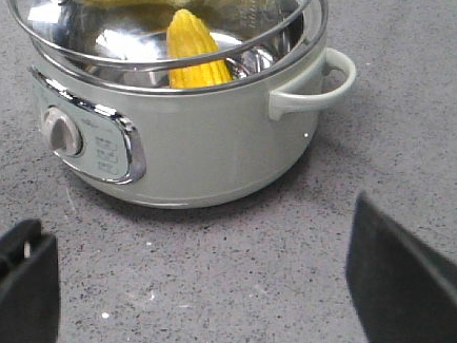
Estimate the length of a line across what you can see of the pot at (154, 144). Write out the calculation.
Actual size ≈ 22.3 cm
Edges: (34, 95), (326, 23)
Apparent size = √((326 − 34)² + (95 − 23)²) = 301 px
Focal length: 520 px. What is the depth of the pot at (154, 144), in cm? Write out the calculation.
Depth = focal length × actual size ÷ apparent size = 520 × 22.3 ÷ 301 = 38.5 cm
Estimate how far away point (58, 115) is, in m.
0.367
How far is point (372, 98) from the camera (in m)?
0.531
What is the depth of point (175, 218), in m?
0.421
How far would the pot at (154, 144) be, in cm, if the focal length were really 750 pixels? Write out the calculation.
Depth = focal length × actual size ÷ apparent size = 750 × 22.3 ÷ 301 = 55.6 cm
